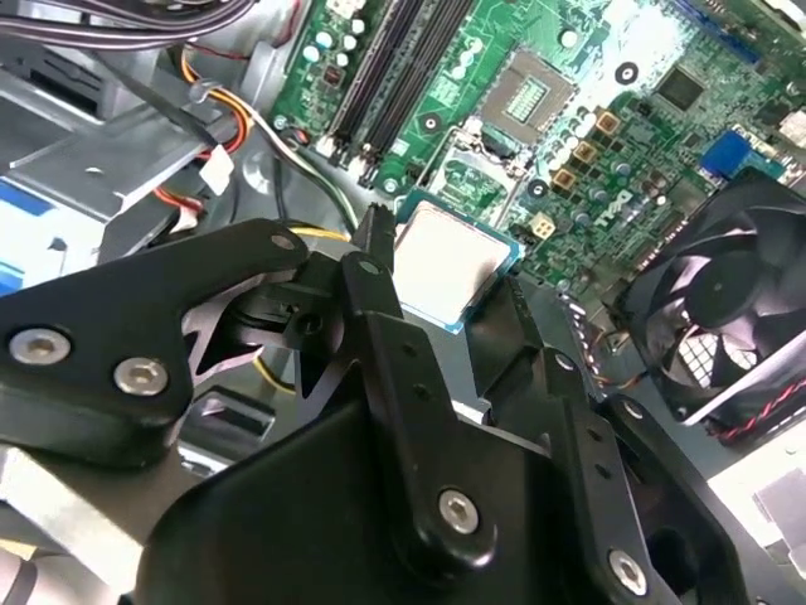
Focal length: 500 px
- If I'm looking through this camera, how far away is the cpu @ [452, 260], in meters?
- 0.148 meters
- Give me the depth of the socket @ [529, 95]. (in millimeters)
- 267 millimeters
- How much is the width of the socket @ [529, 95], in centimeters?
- 3.7 centimeters
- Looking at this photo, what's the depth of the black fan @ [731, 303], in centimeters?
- 20.9 centimeters
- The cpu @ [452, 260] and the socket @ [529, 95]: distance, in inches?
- 6.4 inches
